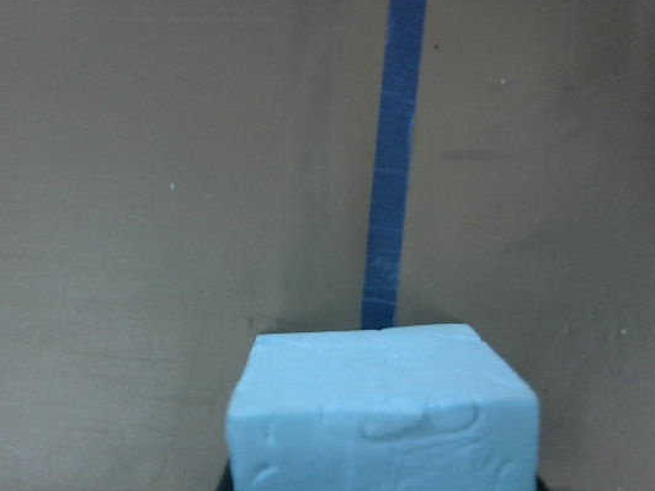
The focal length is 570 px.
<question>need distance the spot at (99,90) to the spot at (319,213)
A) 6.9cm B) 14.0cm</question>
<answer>A)</answer>
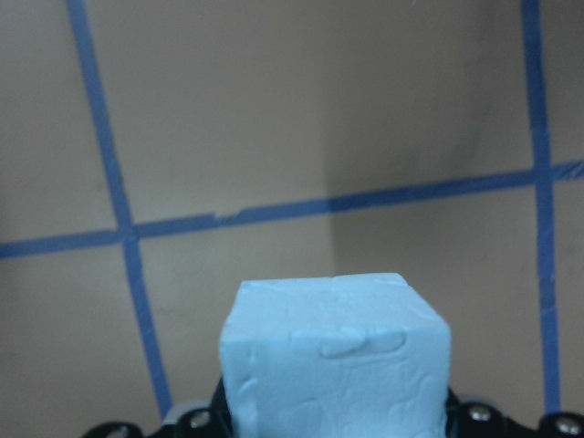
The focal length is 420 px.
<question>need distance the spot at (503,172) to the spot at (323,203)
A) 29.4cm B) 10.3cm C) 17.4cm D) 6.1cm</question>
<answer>B)</answer>
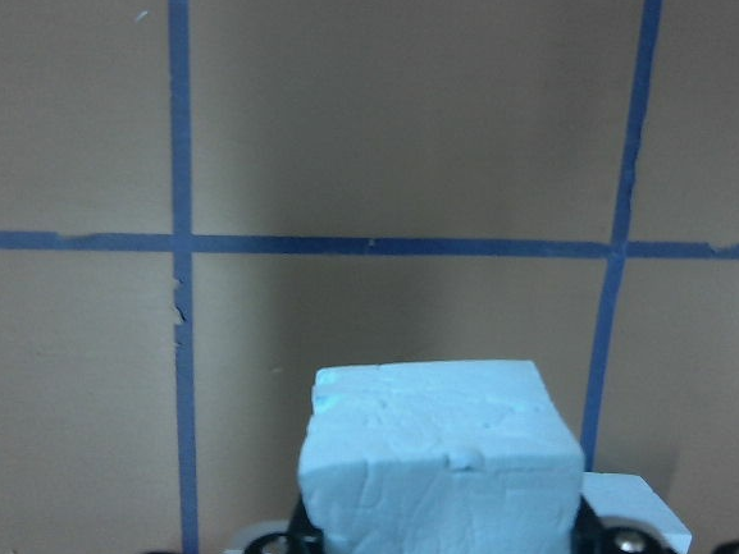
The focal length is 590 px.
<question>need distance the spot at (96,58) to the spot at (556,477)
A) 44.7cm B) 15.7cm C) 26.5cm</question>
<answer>C)</answer>
